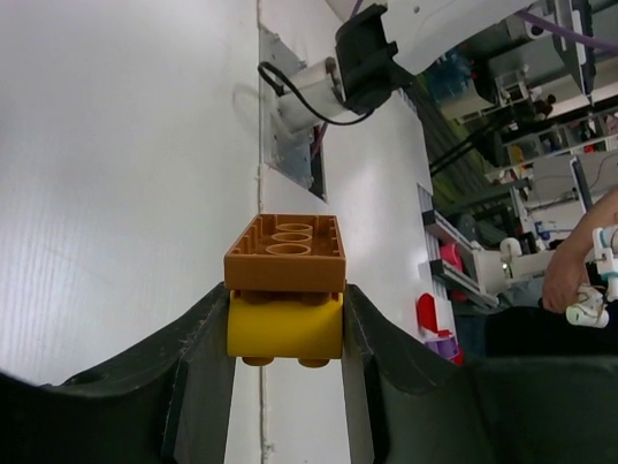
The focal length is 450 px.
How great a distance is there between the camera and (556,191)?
116.61 inches

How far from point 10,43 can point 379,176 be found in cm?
58.0

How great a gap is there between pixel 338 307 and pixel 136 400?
69 mm

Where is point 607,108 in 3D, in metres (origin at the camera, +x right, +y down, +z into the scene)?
(3.106, -1.283, 4.675)

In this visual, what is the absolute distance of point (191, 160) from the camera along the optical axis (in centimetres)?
40.3

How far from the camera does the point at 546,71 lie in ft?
14.984

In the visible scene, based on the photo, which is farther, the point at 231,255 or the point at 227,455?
the point at 227,455

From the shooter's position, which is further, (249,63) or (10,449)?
(249,63)

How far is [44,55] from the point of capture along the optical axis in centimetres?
30.7

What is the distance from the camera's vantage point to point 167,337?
9.7cm

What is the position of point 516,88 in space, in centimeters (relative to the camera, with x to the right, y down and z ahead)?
(213.1, -148.0, 463.1)

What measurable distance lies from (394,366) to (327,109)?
1.539 feet

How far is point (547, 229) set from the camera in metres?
2.480

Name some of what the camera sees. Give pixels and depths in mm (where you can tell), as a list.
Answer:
- reddish-brown brick (287, 256)
- yellow brick (283, 327): 120 mm

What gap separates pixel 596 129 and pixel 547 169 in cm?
201.4

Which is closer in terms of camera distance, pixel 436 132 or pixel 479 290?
pixel 479 290

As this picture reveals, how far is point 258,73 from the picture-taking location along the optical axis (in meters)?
0.537

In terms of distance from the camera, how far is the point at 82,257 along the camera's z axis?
29.2 cm
